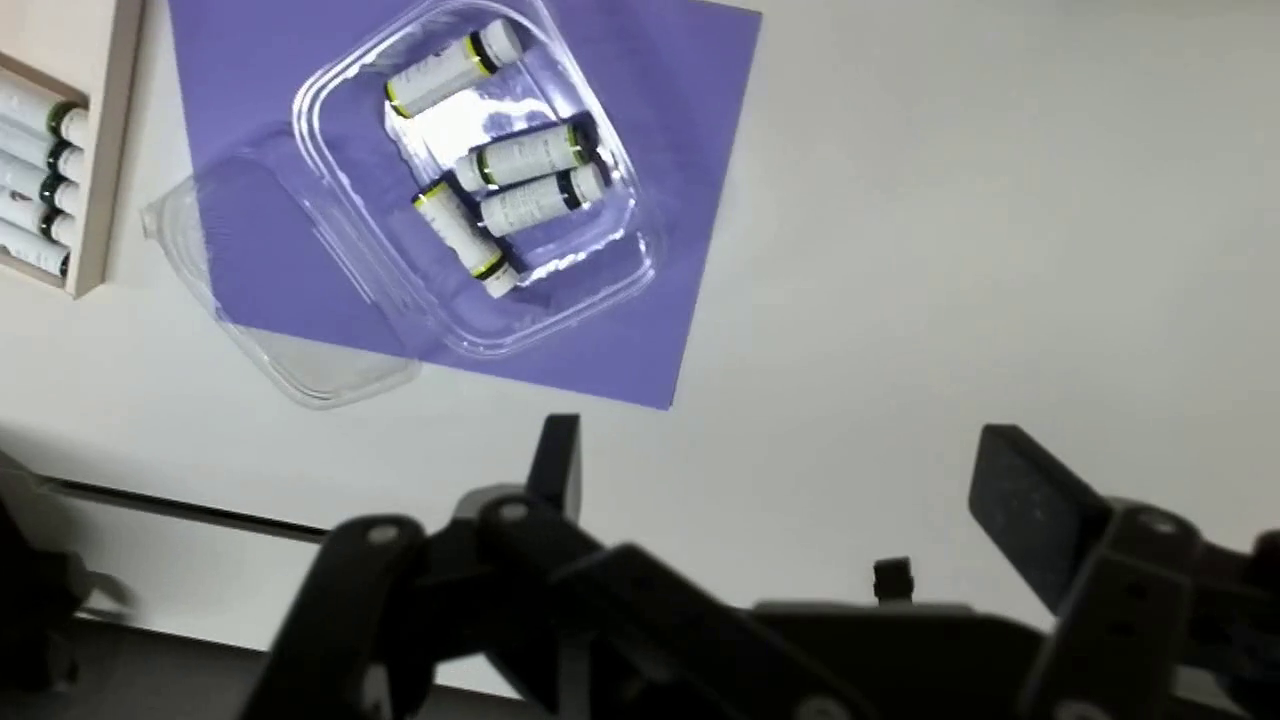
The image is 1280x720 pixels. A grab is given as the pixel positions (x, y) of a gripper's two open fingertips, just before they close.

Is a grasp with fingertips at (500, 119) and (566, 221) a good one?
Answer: Yes

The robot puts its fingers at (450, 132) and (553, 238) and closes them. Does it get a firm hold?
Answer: Yes

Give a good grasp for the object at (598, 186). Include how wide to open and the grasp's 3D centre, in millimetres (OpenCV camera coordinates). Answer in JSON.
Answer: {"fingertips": [[472, 125], [557, 230]], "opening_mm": 79, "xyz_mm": [-77, -112, 447]}

